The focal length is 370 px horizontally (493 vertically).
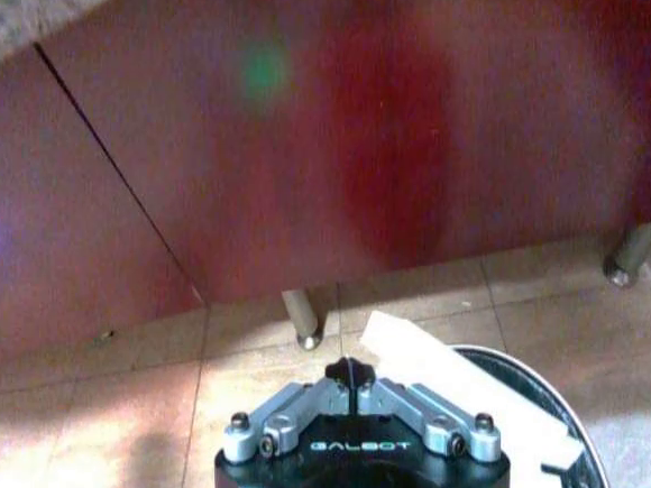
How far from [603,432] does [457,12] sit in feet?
1.808

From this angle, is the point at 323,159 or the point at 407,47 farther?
the point at 323,159

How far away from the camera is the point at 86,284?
0.525 m

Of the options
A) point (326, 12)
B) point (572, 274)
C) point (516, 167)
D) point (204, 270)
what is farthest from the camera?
point (572, 274)

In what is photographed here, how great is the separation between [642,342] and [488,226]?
1.227 feet

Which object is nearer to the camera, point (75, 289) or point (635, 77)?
point (635, 77)

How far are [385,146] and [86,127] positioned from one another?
0.311 m

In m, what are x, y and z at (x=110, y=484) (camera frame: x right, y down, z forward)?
(-0.417, 0.349, 0.699)

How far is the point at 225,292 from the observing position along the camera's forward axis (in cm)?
55.2

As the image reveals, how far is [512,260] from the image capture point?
2.371 ft

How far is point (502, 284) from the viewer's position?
0.709 meters

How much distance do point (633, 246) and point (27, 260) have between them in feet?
3.036

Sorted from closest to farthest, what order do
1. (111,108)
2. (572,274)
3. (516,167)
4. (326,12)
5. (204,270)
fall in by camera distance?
1. (326,12)
2. (111,108)
3. (516,167)
4. (204,270)
5. (572,274)

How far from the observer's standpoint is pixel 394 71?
1.138 ft

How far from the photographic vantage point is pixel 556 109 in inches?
14.80

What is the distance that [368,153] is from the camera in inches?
15.87

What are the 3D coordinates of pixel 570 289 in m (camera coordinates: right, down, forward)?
(0.460, 0.065, 0.674)

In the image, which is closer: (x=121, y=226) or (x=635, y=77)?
(x=635, y=77)

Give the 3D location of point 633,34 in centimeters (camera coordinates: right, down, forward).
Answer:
(28.2, -14.4, 33.1)

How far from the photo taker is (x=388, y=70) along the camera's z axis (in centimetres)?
34.6

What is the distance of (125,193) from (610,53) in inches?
20.43

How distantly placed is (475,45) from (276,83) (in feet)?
0.610

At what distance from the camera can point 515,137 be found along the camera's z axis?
1.297 feet
